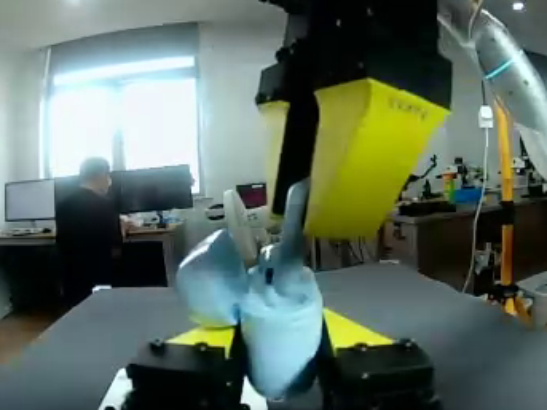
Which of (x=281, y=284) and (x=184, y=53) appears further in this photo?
(x=184, y=53)

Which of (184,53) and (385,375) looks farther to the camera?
(184,53)

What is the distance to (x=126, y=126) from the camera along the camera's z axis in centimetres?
277.5

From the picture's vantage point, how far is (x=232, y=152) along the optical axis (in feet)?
9.286

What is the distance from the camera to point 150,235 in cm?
202.5

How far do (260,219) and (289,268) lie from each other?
1.380 meters

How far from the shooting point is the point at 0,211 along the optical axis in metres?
2.247

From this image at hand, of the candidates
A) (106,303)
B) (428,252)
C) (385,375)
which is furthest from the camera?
(428,252)

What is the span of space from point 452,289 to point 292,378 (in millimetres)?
503

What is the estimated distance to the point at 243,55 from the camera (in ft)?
9.202

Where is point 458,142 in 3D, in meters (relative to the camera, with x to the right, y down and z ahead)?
(1.842, -0.600, 2.941)

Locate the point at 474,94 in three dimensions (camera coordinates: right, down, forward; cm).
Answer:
(211.9, -113.4, 294.2)

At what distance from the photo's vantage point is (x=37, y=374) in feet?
0.955

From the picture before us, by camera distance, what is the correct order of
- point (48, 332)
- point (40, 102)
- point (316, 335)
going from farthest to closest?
point (40, 102) → point (48, 332) → point (316, 335)

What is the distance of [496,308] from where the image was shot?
384 mm

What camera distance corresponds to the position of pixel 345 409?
0.071 metres

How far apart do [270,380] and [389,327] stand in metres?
0.357

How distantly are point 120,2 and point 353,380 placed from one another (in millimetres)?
2978

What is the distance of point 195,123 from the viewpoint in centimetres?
283.0

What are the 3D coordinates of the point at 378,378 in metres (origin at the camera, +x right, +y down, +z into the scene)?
(0.025, 0.042, 0.070)

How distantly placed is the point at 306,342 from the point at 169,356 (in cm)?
4.2

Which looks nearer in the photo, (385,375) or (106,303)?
(385,375)

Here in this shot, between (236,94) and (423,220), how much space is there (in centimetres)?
199.8
